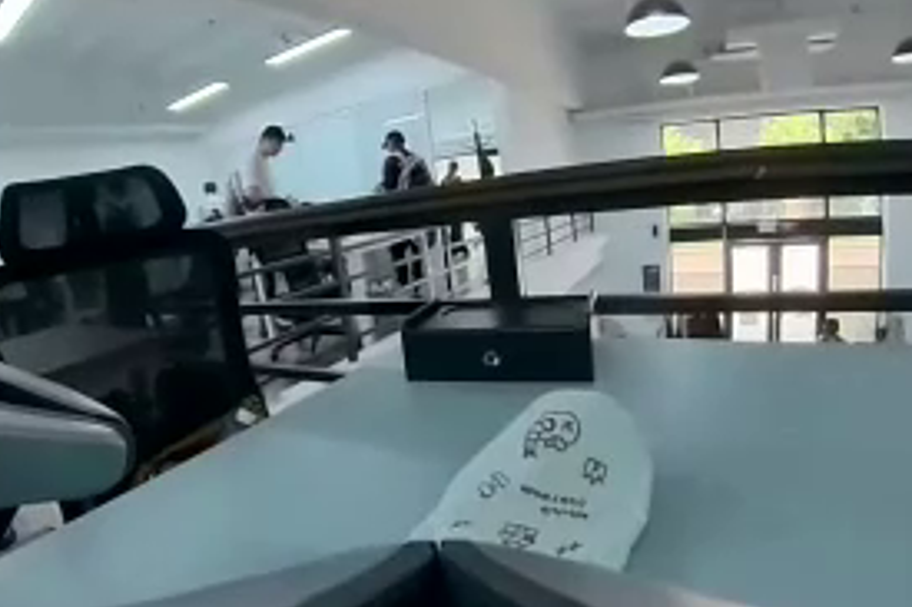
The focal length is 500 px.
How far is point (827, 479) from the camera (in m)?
0.32
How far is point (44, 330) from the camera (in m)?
0.72
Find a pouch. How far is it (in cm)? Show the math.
Location: (552, 472)
Opposite edges: (468, 458), (651, 486)
Size in the image = √((651 - 468)² + (486 - 458)²) = 185 px
Physical size ≈ 13.8 cm
Depth = focal length × physical size / size in the image = 500 × 13.8 / 185 = 37.3 cm
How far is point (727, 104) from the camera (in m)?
5.36
